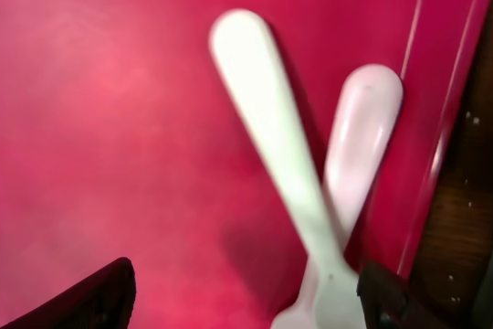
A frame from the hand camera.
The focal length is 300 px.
direction to move the longer at [271, 137] to reach the shorter at [364, 128], left or right: right
best vertical move in the frame to get away from the longer at [271, 137]: down
